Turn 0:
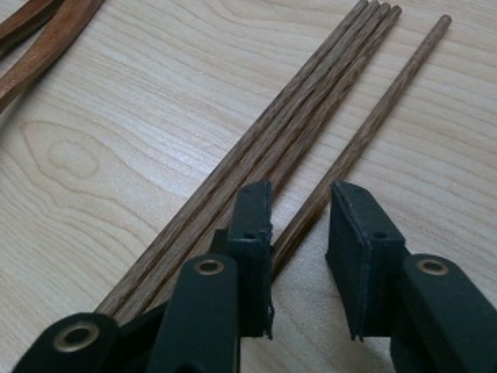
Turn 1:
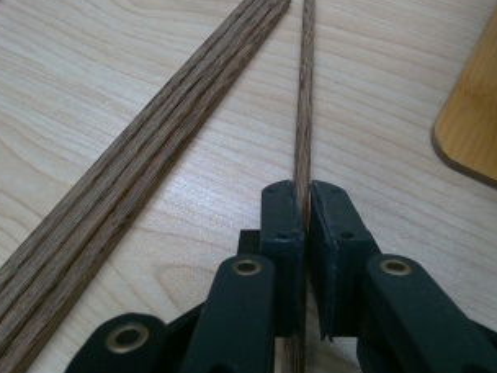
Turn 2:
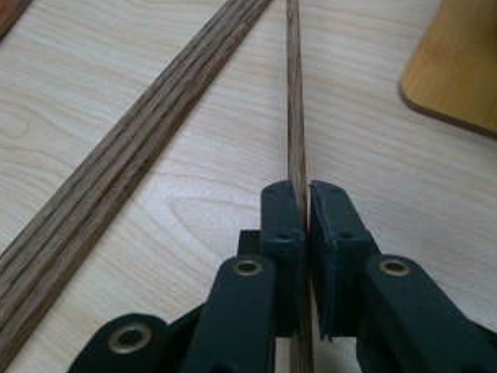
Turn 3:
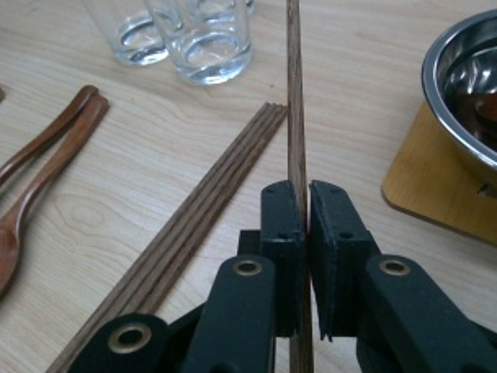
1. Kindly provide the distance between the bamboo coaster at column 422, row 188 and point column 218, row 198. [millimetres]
113 millimetres
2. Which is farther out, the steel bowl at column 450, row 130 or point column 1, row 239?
point column 1, row 239
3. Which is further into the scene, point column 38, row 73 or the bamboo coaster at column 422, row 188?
point column 38, row 73
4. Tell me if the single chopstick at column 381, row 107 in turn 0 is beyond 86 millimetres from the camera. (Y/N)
Y
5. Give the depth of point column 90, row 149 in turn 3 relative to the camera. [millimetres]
257 millimetres
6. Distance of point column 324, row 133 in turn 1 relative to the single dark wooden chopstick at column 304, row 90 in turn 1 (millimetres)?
20 millimetres
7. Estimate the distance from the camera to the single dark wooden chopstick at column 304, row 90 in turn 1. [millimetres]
136 millimetres
